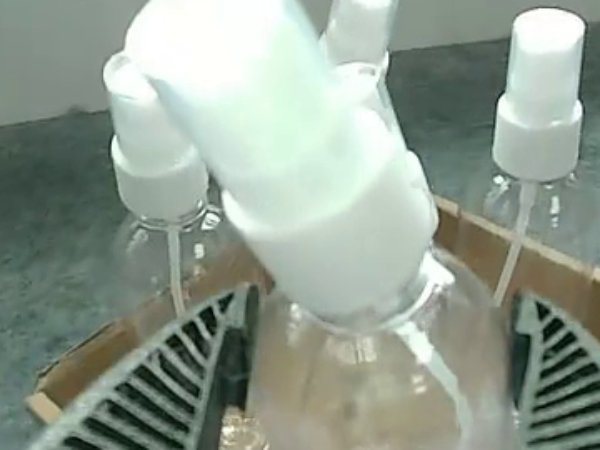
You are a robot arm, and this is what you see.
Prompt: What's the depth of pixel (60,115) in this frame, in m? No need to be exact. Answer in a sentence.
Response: Pixel (60,115) sits about 0.45m away.

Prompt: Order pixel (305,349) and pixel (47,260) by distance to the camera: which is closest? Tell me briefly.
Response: Going with pixel (305,349).

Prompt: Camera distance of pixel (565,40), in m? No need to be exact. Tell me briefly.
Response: About 0.18m from the camera.

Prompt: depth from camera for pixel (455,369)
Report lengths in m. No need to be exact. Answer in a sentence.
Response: It's 0.11m away.

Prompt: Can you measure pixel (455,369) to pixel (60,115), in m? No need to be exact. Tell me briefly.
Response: 0.38m

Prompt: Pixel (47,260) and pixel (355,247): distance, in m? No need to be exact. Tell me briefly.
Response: Approximately 0.28m.

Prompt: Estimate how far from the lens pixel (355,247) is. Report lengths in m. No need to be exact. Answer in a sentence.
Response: Pixel (355,247) sits about 0.09m away.

